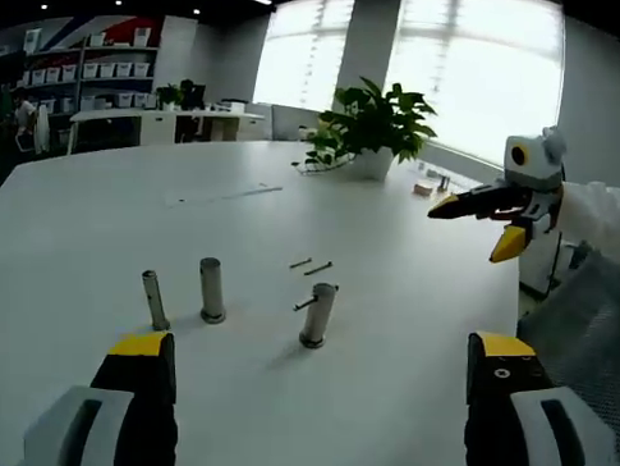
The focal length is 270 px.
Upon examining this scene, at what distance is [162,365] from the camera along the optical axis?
2.92 inches

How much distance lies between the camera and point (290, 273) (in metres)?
0.348

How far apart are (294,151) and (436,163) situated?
167.6 centimetres

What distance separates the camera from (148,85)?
3806 millimetres

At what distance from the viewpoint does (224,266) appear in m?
0.332

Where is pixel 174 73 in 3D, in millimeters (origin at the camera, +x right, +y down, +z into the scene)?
(-2653, -3026, 4087)

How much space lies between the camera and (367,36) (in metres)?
2.360

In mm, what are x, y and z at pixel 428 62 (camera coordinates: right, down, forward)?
(1151, -1646, 2061)

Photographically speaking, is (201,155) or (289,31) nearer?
(201,155)

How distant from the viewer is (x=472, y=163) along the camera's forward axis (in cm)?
202.2

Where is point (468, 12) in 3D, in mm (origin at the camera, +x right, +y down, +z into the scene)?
(1520, -2101, 1601)

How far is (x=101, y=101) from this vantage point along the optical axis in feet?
10.179

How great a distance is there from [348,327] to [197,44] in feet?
19.658

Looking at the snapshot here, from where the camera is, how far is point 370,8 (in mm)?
2224

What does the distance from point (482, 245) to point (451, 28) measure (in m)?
2.515

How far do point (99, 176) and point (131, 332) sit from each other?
533mm

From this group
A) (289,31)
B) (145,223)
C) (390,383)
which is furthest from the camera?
(289,31)

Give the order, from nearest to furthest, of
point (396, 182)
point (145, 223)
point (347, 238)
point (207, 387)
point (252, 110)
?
1. point (207, 387)
2. point (145, 223)
3. point (347, 238)
4. point (396, 182)
5. point (252, 110)

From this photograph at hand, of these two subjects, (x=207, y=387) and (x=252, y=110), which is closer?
(x=207, y=387)

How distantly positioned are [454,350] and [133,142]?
344.5 centimetres

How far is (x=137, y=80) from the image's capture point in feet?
11.804

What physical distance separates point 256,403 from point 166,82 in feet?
18.299

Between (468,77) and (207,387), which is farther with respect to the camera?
(468,77)
